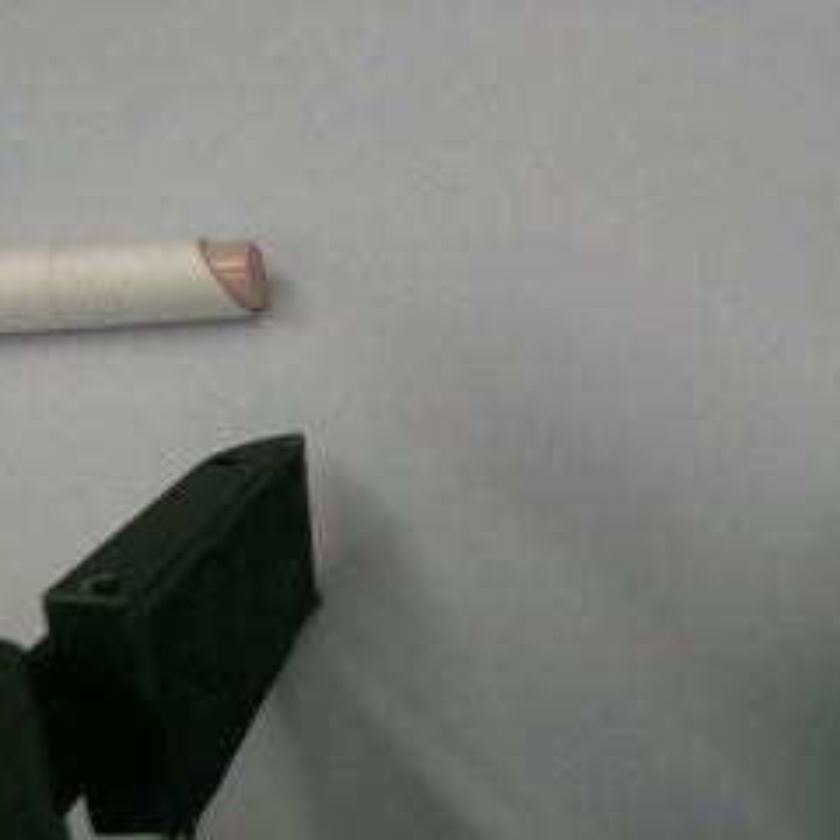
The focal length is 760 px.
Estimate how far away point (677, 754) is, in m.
0.09
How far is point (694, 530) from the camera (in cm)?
10.6
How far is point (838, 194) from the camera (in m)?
0.14
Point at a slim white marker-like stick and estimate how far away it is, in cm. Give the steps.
Position in the image: (26, 288)
Edge pixels: (29, 249), (34, 329)
Apparent size = sqrt((34 - 29)^2 + (329 - 249)^2) = 80 px
Physical size ≈ 1.2 cm
Distance from the camera = focal length * physical size / apparent size = 760 * 1.2 / 80 = 11.4 cm
